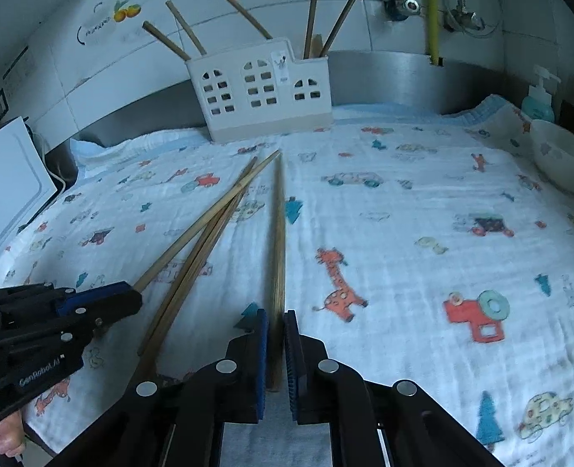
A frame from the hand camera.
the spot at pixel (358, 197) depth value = 8 inches
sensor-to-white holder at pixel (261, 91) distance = 12 inches
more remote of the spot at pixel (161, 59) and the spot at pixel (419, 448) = The spot at pixel (161, 59)
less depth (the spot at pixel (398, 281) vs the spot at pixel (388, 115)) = The spot at pixel (398, 281)
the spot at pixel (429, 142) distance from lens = 11 inches
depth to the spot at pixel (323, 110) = 13 inches
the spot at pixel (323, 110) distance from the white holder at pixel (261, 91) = 4 inches
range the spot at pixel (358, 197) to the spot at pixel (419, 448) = 7 inches
